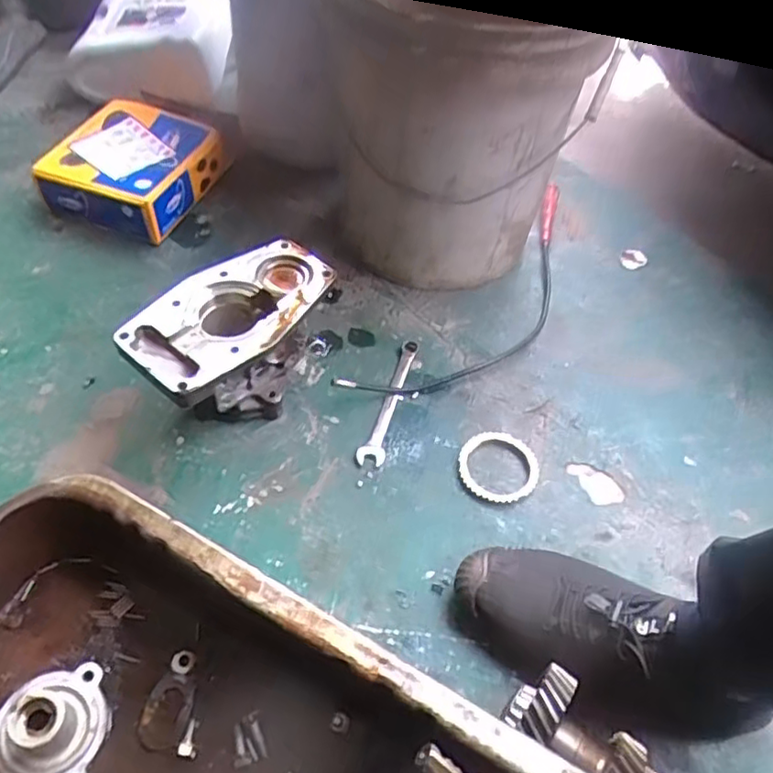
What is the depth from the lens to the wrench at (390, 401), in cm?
69.3
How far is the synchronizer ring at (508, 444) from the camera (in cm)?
65.1
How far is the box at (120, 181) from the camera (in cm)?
83.0
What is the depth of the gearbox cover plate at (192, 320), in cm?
64.4
